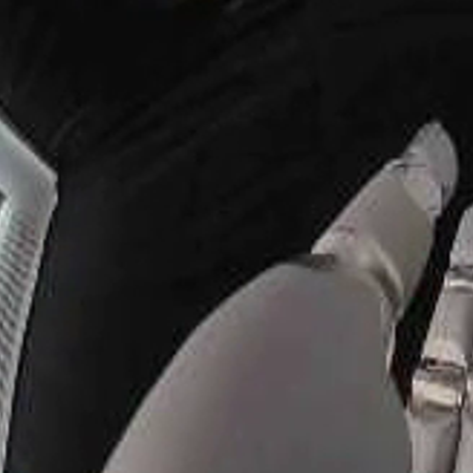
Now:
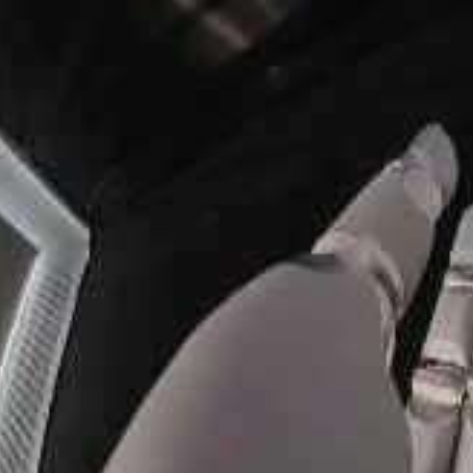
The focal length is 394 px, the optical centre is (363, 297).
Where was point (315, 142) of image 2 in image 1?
[280, 72]
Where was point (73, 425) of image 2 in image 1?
[42, 371]
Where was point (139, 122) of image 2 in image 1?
[103, 60]
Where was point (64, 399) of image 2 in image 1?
[33, 346]
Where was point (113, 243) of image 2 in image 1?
[81, 186]
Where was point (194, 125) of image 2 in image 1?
[159, 61]
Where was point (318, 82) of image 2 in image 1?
[283, 14]
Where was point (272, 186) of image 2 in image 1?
[236, 116]
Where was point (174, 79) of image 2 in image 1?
[138, 14]
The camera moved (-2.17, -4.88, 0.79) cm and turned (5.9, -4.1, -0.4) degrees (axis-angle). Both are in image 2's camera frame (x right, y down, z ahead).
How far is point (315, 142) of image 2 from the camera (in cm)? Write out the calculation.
In image 1: (280, 72)
Lens distortion: too large to triangulate
Estimated depth ≈ 110.5 cm
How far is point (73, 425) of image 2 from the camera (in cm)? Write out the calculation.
In image 1: (42, 371)
Lens distortion: too large to triangulate
Estimated depth ≈ 117.6 cm
